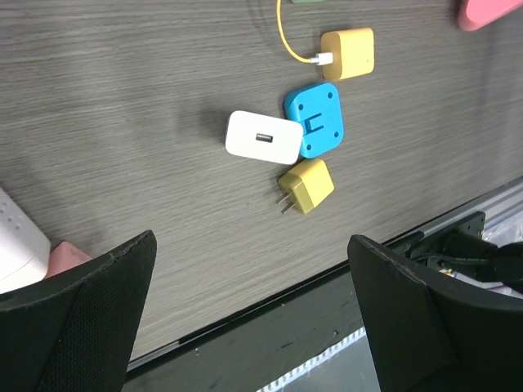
(1) What width must the gripper clear to close on the small yellow plug at (306, 185)? Round it.
Solution: 0.06 m
(2) When you look at this picture and think about how far things are from the camera, which would you say is nearer, the white plug at (262, 137) or the blue plug at (315, 119)?
Solution: The white plug
(3) So how far away from us is the yellow charger in this picture? Round it.
Solution: 0.29 m
(4) what is distance of the small yellow plug at (306, 185) to the camera
Round it.
Solution: 0.31 m
